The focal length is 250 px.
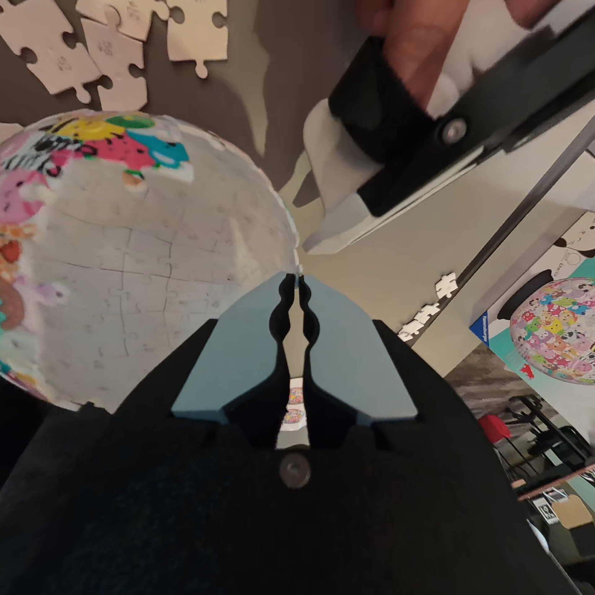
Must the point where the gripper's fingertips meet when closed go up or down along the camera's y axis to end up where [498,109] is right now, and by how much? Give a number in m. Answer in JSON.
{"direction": "up", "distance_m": 0.041}

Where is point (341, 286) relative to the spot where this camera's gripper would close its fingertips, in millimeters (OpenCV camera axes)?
(46, -1, 113)

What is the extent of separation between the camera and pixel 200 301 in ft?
0.499

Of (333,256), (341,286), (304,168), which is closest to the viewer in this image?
(304,168)

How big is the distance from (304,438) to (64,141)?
0.527 meters

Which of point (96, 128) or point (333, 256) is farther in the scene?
point (333, 256)

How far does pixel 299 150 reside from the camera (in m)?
0.166

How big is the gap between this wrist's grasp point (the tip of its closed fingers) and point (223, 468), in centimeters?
10.5

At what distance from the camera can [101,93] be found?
12.4cm

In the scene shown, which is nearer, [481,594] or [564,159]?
[481,594]

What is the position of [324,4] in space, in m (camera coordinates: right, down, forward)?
(0.014, -0.149, 0.127)

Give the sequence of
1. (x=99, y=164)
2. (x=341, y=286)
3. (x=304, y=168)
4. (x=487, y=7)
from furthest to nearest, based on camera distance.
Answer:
(x=341, y=286)
(x=304, y=168)
(x=487, y=7)
(x=99, y=164)

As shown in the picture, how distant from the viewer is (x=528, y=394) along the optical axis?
3367 mm

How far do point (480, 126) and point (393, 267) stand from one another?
0.641ft

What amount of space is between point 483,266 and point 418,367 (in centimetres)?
29.7

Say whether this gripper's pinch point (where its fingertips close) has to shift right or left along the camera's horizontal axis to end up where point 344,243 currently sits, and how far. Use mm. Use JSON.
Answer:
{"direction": "right", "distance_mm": 25}

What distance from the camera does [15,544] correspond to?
163 mm

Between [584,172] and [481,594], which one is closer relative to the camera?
[481,594]

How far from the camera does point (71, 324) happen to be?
0.248 ft

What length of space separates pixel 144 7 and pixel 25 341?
0.485 feet

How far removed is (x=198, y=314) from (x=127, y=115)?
10.1 cm

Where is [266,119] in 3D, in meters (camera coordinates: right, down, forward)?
(-0.018, -0.108, 0.151)

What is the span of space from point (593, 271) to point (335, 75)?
0.345 meters

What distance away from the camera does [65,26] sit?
10.8cm

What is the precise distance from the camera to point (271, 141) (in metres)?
0.159

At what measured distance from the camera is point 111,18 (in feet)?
0.360

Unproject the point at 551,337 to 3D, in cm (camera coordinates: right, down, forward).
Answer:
(30.4, 4.8, 29.9)
